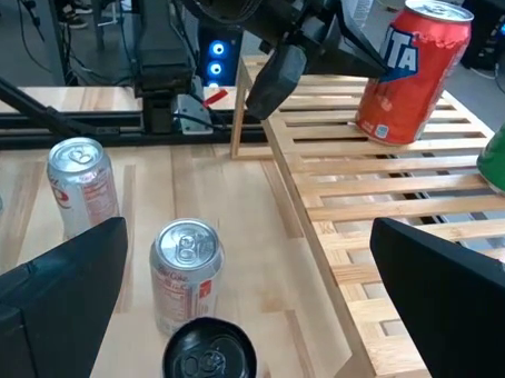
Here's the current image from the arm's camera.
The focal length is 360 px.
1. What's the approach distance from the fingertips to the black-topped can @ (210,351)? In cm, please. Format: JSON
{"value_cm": 6.5}
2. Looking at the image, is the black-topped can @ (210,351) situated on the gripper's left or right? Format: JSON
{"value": "left"}
